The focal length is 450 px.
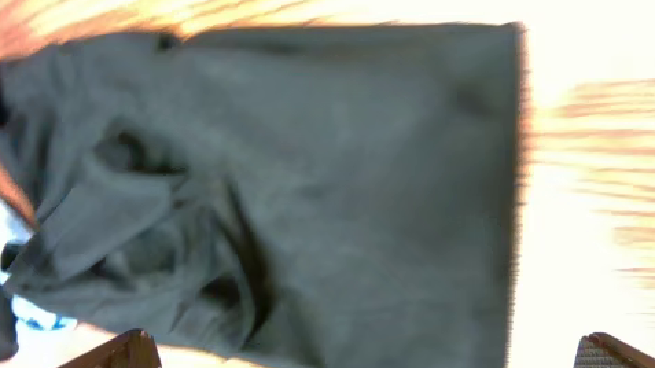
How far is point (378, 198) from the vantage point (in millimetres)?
250

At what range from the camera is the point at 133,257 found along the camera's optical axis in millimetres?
326

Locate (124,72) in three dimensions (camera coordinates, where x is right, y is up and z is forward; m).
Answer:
(-0.128, 0.071, 0.293)

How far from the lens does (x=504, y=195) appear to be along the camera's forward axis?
0.222 meters

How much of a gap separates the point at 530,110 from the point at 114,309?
31.5 centimetres

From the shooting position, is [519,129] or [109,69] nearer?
[519,129]

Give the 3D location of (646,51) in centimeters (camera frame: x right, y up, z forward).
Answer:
(13.5, 5.6, 17.7)

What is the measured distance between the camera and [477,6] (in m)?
0.203

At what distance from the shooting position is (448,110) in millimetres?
224

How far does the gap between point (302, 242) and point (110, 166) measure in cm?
13.6

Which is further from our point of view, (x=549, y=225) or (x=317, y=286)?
(x=317, y=286)

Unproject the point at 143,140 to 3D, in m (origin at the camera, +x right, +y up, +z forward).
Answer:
(-0.118, 0.028, 0.299)

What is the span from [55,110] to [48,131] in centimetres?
1.5

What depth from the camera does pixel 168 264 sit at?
319 millimetres

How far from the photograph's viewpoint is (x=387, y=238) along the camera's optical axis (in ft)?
0.814

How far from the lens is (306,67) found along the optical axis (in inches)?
9.89

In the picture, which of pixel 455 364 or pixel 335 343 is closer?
pixel 455 364

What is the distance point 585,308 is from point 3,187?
485mm

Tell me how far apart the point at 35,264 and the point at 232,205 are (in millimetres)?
160

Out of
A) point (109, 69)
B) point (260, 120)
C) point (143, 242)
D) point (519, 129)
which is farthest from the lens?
point (143, 242)

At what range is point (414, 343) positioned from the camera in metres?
0.250

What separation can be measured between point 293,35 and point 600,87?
0.519 ft

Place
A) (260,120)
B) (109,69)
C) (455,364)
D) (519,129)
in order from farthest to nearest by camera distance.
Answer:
(109,69), (260,120), (455,364), (519,129)
